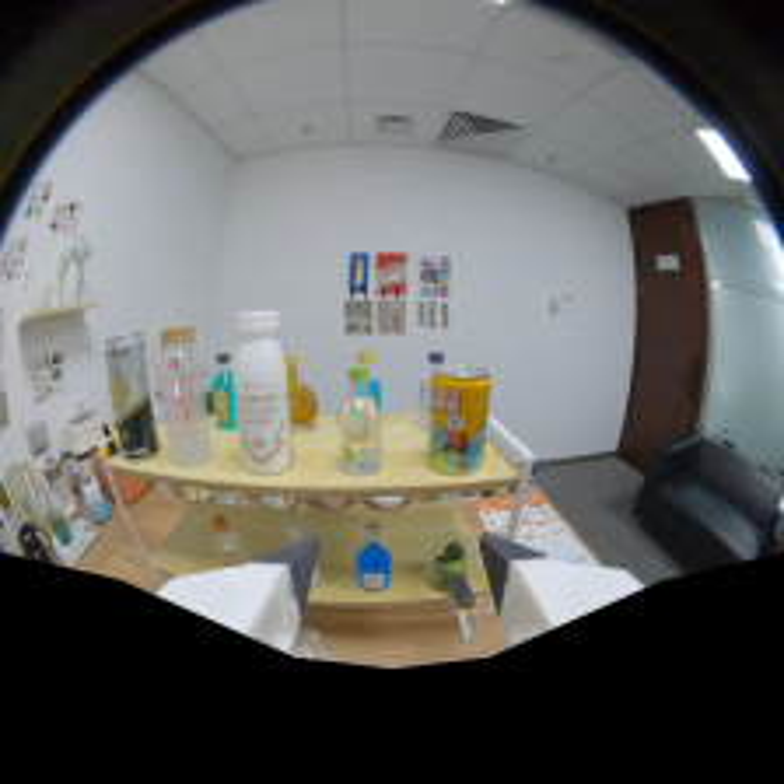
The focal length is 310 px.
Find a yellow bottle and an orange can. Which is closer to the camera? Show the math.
Yellow bottle: pixel (302, 400), depth: about 36.8 cm
Orange can: pixel (460, 393), depth: about 25.2 cm
Depths: 25.2 < 36.8
Closer to the camera: orange can
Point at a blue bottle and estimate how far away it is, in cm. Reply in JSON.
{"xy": [372, 561], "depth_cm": 30.4}
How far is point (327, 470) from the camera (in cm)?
27.9
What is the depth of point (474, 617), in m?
0.405
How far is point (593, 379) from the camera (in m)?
2.231
